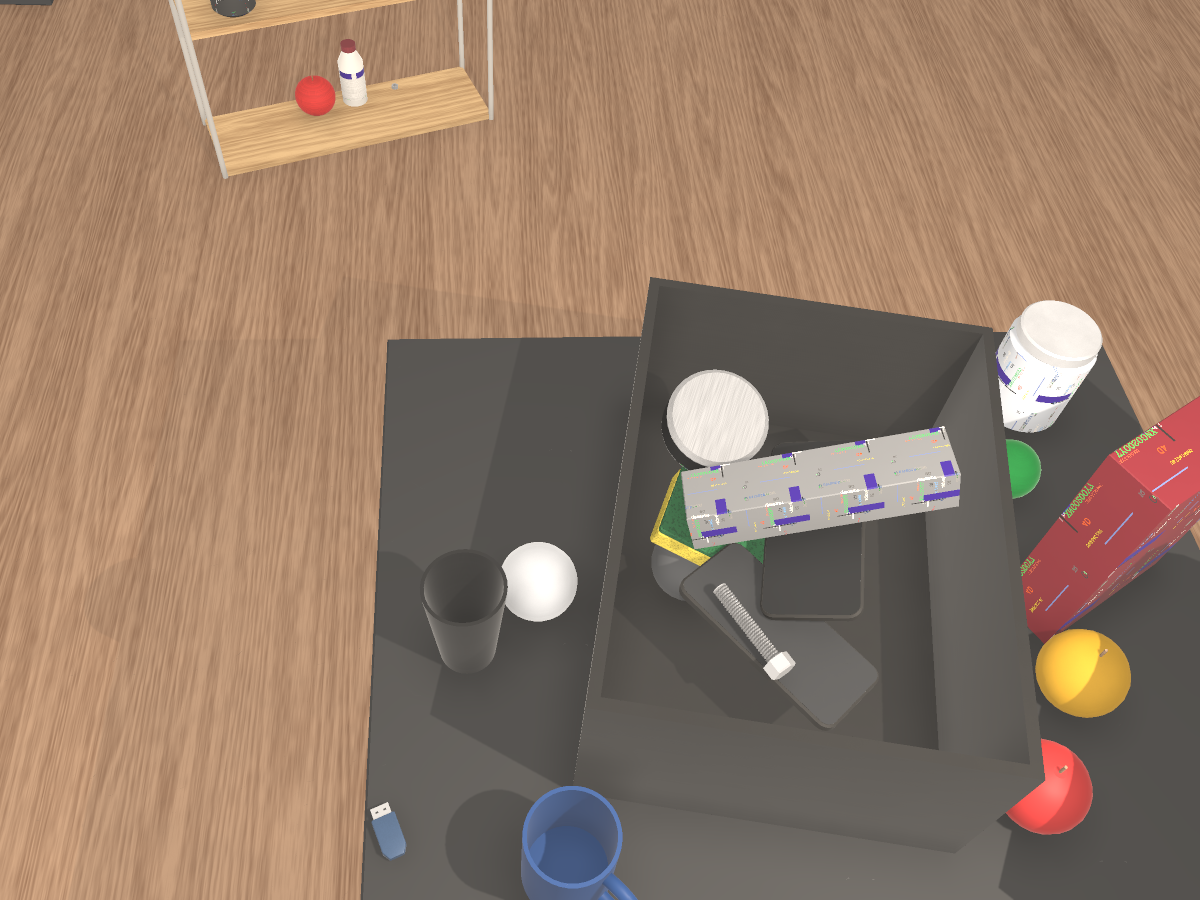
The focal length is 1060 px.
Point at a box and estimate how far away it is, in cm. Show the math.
Location: (821, 488)
Opposite edges: (685, 510), (957, 465)
Apparent size = √((957 − 685)² + (510 − 465)²) = 276 px
True size ≈ 20.4 cm
Distance from the camera = focal length × true size / apparent size = 1060 × 20.4 / 276 = 78.3 cm
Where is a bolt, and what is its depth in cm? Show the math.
Location: (756, 635)
Opposite edges: (718, 586), (785, 673)
Apparent size = √((785 − 718)² + (673 − 586)²) = 110 px
True size ≈ 8.1 cm
Distance from the camera = focal length × true size / apparent size = 1060 × 8.1 / 110 = 78.1 cm
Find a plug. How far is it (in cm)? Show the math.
Location: (388, 832)
Opposite edges: (378, 806), (397, 857)
Apparent size = √((397 − 378)² + (857 − 806)²) = 54 px
True size ≈ 4.0 cm
Distance from the camera = focal length × true size / apparent size = 1060 × 4.0 / 54 = 78.5 cm
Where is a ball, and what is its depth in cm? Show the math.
Location: (539, 581)
Opposite edges: (539, 542), (539, 620)
Apparent size = 620 − 542 = 78 px
True size ≈ 6.4 cm
Distance from the camera = focal length × true size / apparent size = 1060 × 6.4 / 78 = 87.0 cm
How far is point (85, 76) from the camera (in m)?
2.262
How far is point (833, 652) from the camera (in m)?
0.806
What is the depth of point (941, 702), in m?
0.873
